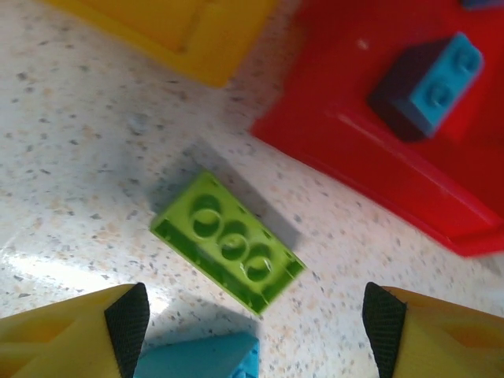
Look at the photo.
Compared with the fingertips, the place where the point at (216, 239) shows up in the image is higher.
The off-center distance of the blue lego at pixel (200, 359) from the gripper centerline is 1.0 inches left.
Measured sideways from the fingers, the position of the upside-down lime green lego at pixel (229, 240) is 0.5 inches left.
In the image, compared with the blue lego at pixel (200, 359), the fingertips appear higher.
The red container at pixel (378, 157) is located 2.4 inches from the end effector's fingertips.
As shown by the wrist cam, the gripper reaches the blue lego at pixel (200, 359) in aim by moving down.
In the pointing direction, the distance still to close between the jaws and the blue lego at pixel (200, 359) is 0.7 inches.
